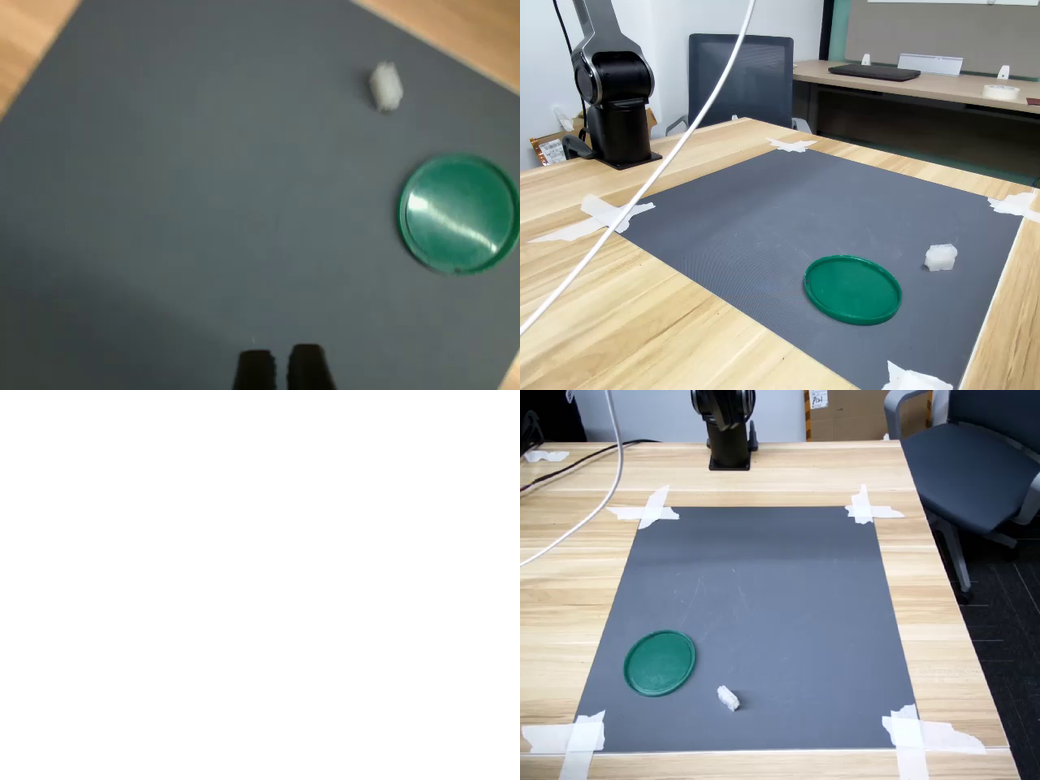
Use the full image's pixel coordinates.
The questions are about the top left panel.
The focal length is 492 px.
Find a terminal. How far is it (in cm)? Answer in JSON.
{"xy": [385, 86], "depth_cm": 34.7}
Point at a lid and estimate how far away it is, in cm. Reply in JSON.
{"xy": [460, 213], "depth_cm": 35.8}
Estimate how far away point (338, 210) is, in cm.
35.5
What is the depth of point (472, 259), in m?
0.355
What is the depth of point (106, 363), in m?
0.335
